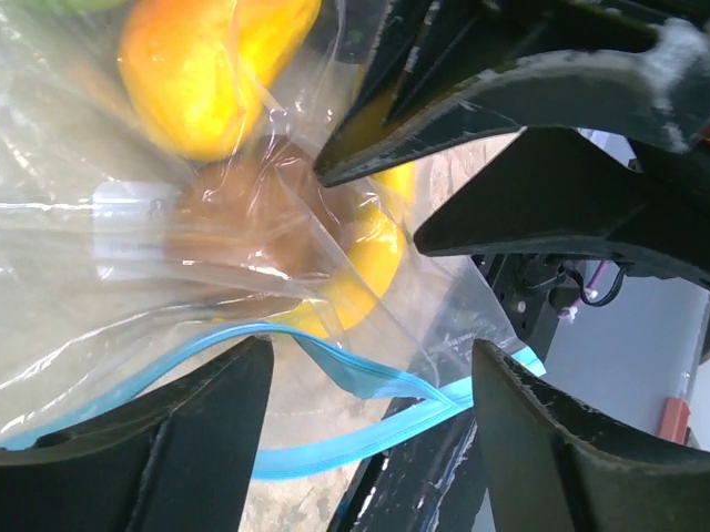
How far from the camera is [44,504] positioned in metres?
0.054

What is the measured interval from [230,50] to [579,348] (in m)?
0.419

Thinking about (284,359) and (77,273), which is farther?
(284,359)

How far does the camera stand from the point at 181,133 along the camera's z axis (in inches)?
6.73

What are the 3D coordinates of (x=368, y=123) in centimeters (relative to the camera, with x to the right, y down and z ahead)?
(0.5, -4.5, 15.2)

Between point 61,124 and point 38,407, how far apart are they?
103 millimetres

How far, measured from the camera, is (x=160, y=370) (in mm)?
202

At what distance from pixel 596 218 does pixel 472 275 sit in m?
0.192

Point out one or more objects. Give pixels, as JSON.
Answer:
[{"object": "blue zipper strip", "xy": [362, 378]}]

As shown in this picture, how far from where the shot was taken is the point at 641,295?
1.832 feet

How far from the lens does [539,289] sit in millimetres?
385

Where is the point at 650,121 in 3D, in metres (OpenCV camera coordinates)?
(0.052, -0.025, 0.079)

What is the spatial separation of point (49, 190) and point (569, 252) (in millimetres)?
189

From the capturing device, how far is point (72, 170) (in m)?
0.185

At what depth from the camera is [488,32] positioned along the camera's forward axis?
125mm

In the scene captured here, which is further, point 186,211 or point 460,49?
point 186,211

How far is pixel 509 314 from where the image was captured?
0.363m

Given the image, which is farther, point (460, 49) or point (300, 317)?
point (300, 317)
